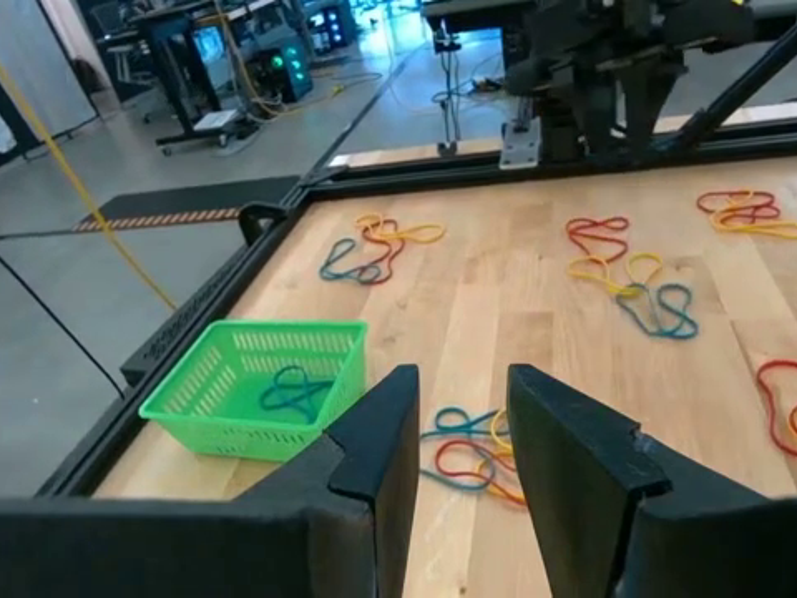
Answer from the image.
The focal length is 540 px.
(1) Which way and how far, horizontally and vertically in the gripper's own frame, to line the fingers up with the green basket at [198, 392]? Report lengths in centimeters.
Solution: Left: 19.2cm, down: 16.7cm.
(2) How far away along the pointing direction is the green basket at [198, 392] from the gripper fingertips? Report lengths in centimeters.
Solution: 29.9cm.
